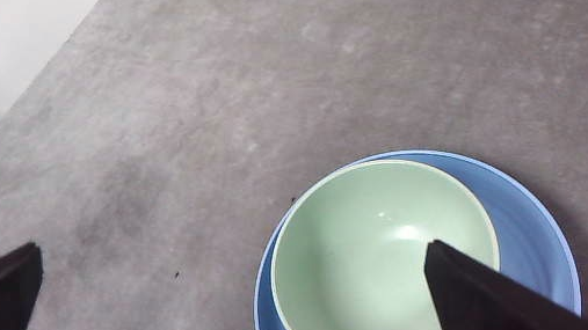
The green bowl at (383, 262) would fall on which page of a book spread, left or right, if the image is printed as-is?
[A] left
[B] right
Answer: B
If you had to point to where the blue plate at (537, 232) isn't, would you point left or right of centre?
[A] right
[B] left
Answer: B
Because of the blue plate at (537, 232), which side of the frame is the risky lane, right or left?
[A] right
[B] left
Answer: A
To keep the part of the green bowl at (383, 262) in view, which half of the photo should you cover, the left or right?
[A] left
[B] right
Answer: A
